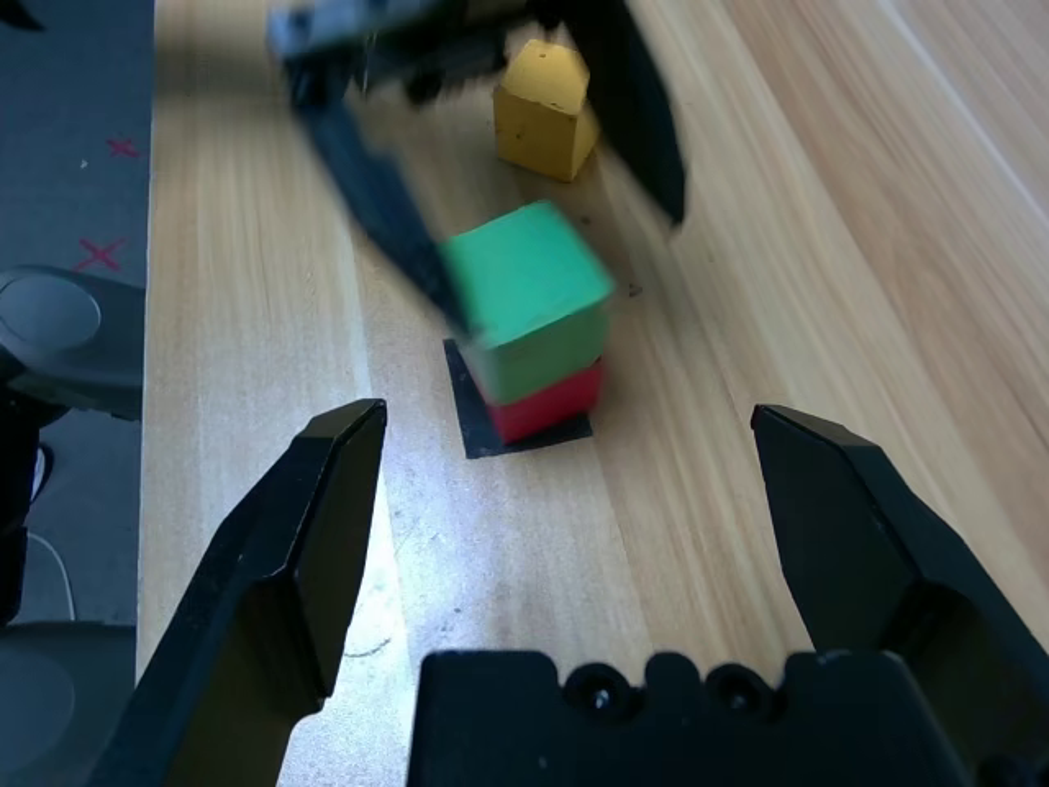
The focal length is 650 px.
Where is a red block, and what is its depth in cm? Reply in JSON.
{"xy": [569, 397], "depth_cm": 23.2}
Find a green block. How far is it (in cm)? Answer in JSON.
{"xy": [533, 286], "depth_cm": 18.3}
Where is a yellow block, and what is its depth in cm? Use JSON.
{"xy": [544, 118], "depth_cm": 27.9}
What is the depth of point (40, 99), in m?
1.478
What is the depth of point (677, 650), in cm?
21.3
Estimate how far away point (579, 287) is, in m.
0.182
